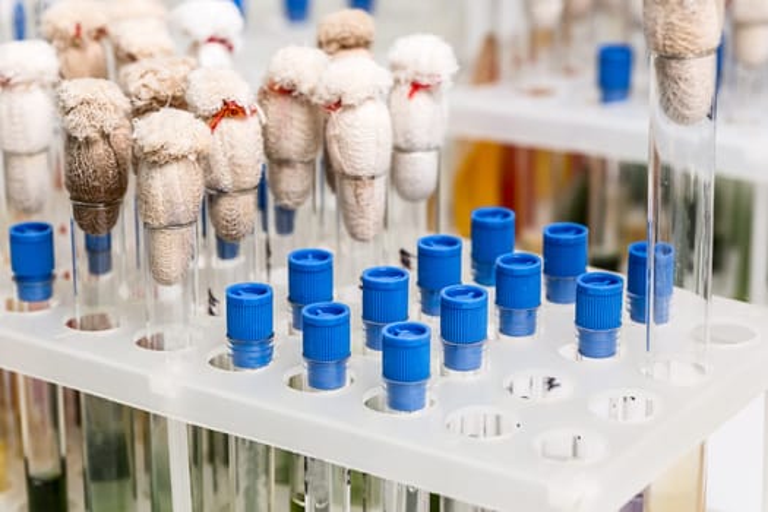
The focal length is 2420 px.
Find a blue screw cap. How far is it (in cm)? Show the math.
Pixel: (405, 364)
Endpoints: (405, 322), (405, 411)
Size in the image = 411 - 322 = 89 px
Real size ≈ 2.2 cm
Depth = focal length · real size / size in the image = 2420 · 2.2 / 89 = 59.8 cm
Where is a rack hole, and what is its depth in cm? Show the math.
Pixel: (482, 423)
Endpoints: (446, 422), (521, 426)
Size in the image = √((521 - 446)² + (426 - 422)²) = 75 px
Real size ≈ 1.9 cm
Depth = focal length · real size / size in the image = 2420 · 1.9 / 75 = 61.3 cm
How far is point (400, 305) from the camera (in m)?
0.637
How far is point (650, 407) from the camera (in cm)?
61.0
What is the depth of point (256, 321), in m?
0.626
